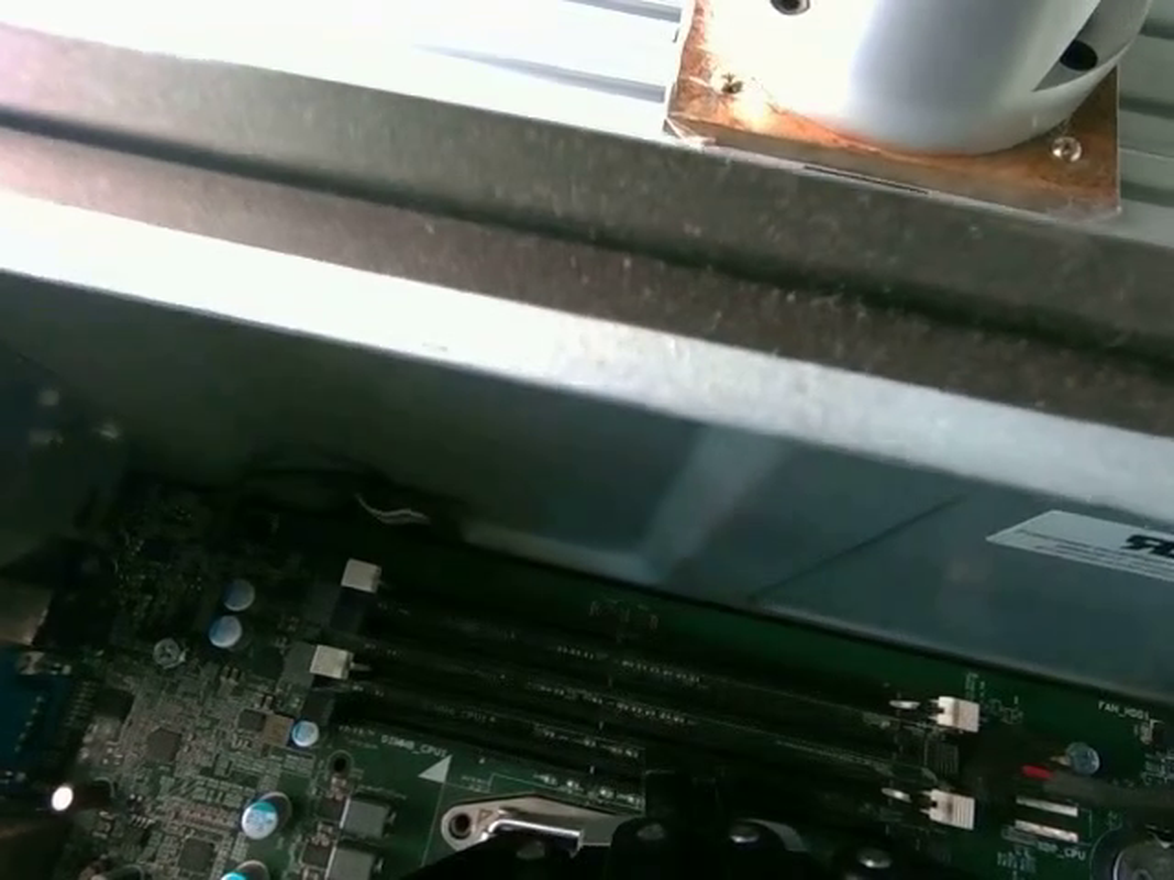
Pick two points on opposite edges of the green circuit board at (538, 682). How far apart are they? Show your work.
True size ≈ 24.0 cm
Opposite edges: (87, 682), (1052, 682)
Size in pixels = 1052 - 87 = 965 px
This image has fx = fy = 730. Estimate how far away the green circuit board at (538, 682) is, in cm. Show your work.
Distance = focal length * true size / size in pixels = 730 * 24.0 / 965 = 18.2 cm
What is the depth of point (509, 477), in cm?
12.6
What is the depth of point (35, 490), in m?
0.136
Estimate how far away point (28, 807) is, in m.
0.163
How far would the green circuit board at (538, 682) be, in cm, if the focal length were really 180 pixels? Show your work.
Distance = focal length * true size / size in pixels = 180 * 24.0 / 965 = 4.5 cm
